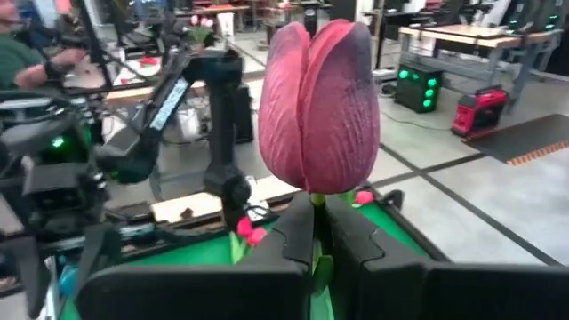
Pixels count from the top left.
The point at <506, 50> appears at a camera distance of 295.3 centimetres.
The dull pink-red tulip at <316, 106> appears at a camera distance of 7.9 centimetres.
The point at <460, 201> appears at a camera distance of 203.2 centimetres.
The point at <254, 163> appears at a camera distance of 247.5 centimetres.
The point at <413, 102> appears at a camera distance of 343.1 centimetres.
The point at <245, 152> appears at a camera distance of 263.8 centimetres.
